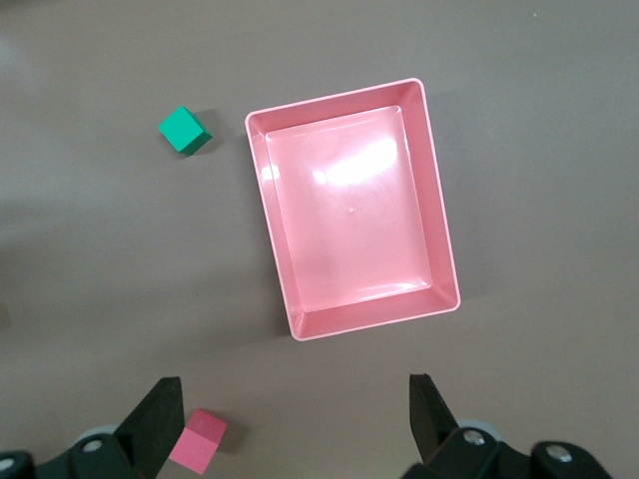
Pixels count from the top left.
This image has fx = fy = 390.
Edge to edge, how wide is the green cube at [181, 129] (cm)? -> Looks like 5.9 centimeters.
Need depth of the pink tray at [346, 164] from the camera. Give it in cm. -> Depth: 60.9 centimeters.
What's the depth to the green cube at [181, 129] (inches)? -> Approximately 22.1 inches.
